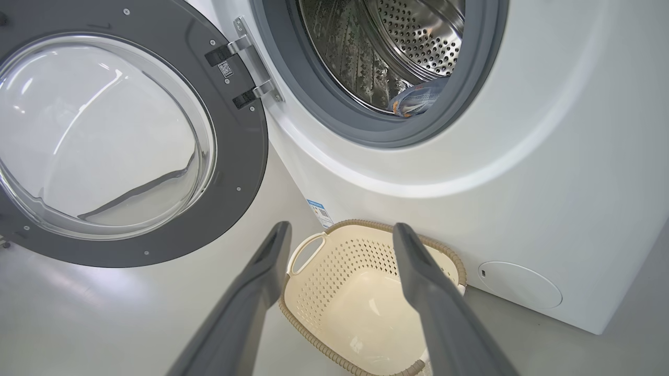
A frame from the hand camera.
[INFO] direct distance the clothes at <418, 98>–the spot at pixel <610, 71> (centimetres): 23.5
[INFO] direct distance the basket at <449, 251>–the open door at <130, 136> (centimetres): 50.4
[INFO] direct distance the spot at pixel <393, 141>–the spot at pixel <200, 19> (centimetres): 33.6
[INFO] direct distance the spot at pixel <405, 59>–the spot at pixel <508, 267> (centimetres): 48.1
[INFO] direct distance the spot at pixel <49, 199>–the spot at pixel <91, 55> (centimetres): 20.6
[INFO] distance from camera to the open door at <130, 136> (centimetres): 36.5
